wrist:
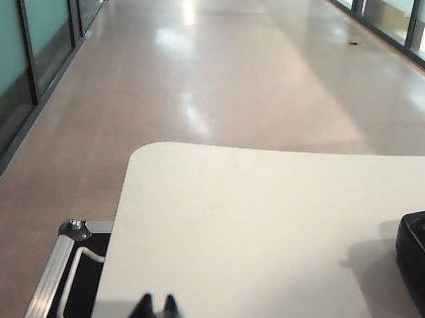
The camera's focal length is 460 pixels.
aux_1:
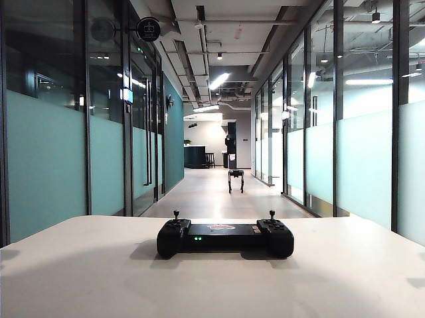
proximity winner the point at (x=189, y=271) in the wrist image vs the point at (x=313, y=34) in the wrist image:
point at (x=189, y=271) in the wrist image
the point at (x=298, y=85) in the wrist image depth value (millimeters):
2617
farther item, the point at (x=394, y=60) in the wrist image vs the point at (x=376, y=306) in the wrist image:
point at (x=394, y=60) in the wrist image
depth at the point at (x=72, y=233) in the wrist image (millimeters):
746
